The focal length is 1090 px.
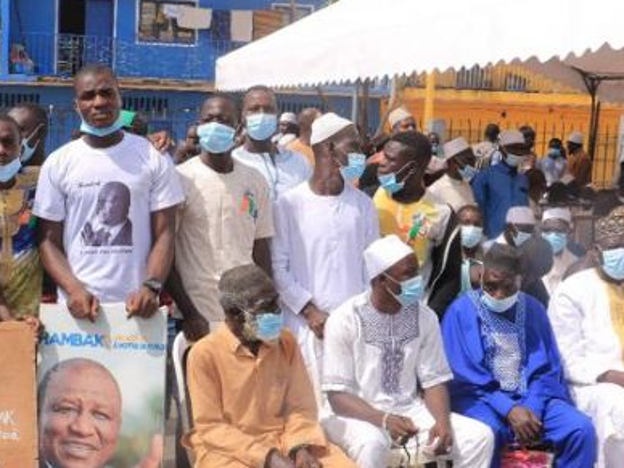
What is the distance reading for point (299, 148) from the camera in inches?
286

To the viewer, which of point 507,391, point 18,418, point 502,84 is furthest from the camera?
point 502,84

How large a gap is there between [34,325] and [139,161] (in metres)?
0.83

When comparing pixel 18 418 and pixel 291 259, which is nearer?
pixel 18 418

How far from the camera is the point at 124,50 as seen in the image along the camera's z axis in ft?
86.5

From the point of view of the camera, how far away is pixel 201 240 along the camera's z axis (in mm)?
4977

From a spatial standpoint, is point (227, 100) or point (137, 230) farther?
point (227, 100)

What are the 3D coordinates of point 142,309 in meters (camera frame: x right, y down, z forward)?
(-0.69, 0.31, 4.43)

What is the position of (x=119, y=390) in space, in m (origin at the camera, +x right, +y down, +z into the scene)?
(-0.79, 0.65, 4.45)

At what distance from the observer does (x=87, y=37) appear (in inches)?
1035

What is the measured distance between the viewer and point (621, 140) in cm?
2262

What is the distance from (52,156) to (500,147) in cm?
526

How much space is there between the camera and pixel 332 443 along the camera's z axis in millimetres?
4759

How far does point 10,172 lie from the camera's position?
15.5 ft

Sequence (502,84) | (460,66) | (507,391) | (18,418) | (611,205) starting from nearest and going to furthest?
(18,418) → (507,391) → (460,66) → (611,205) → (502,84)

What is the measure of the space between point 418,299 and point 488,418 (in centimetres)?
65

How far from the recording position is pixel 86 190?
14.9ft

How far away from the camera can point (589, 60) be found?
38.0 feet

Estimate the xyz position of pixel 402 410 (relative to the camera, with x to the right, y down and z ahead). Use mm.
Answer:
(412, 805, 4983)

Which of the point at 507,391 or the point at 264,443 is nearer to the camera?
the point at 264,443

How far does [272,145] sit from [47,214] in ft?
6.31

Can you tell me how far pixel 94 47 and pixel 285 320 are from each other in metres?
22.4

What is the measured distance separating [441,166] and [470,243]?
1.28m
